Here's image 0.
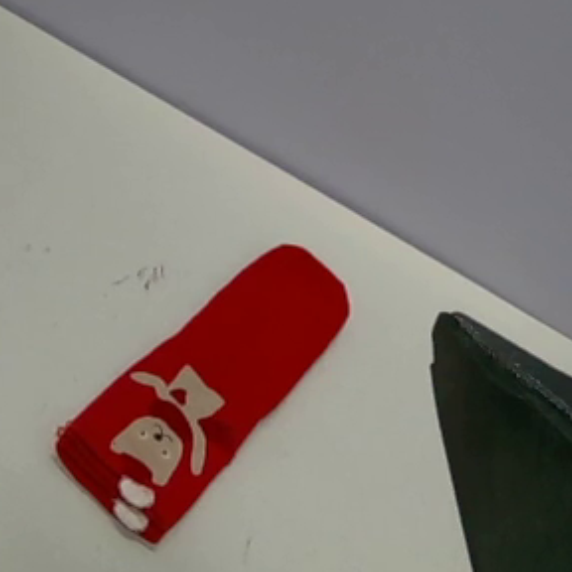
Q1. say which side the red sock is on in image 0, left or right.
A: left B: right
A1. A: left

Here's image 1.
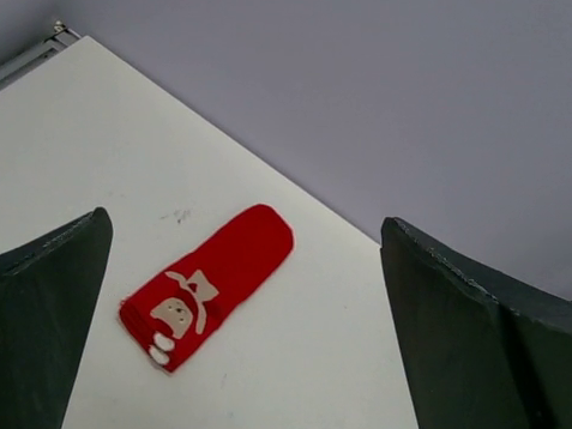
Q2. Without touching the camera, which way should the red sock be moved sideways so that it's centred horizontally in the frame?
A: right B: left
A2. A: right

